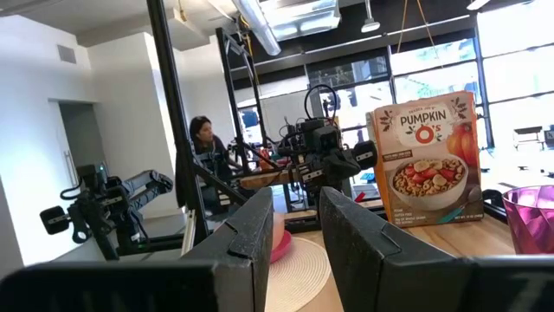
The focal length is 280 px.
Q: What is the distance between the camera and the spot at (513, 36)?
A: I'd estimate 4.32 m.
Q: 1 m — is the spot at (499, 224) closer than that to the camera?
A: yes
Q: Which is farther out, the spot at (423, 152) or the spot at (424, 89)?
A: The farther one is the spot at (424, 89).
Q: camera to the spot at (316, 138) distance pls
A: It's 0.63 m away.
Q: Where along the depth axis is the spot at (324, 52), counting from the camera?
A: Its depth is about 5.00 m.
